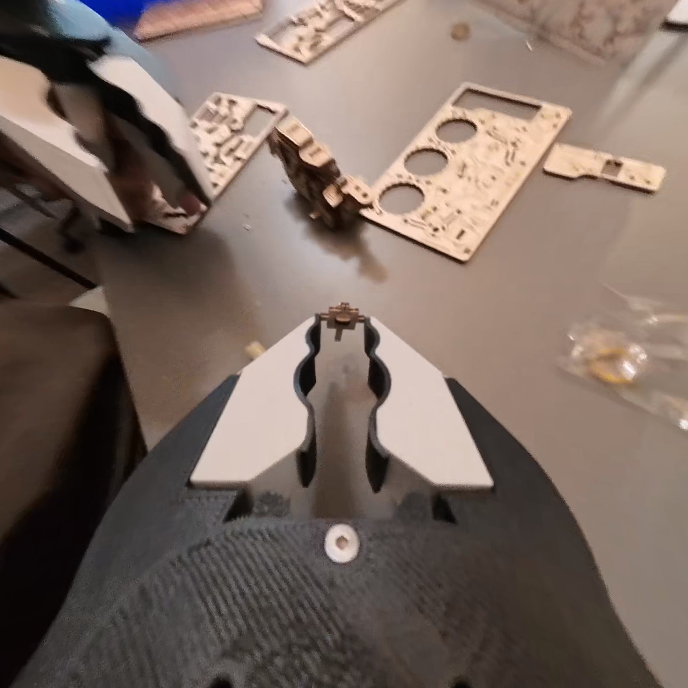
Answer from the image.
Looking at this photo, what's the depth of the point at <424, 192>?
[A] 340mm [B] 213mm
[B]
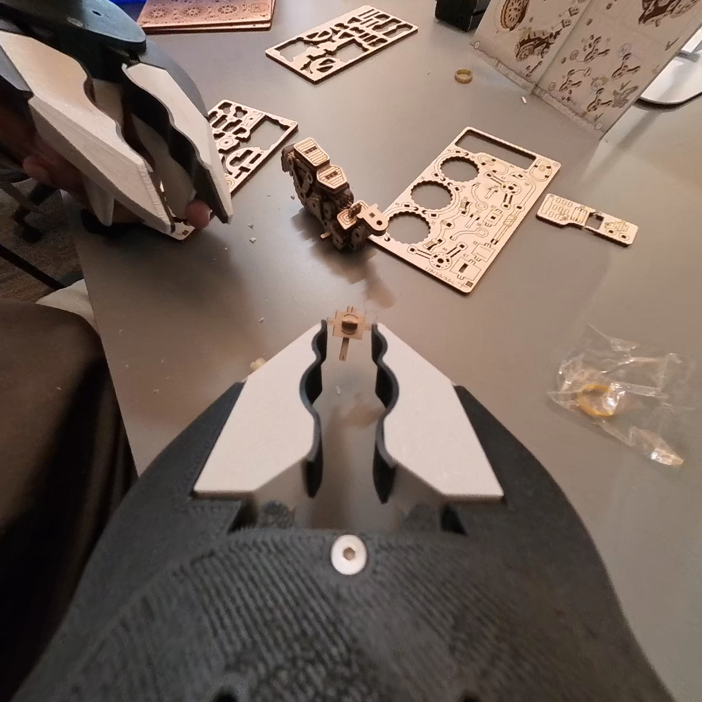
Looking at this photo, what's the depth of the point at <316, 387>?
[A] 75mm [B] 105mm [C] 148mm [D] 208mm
[B]
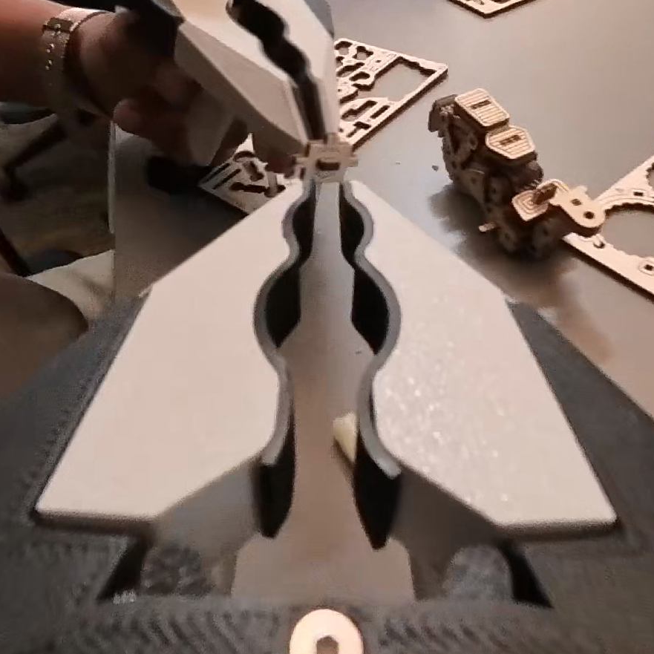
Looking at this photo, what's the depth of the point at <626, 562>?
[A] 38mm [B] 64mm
[B]
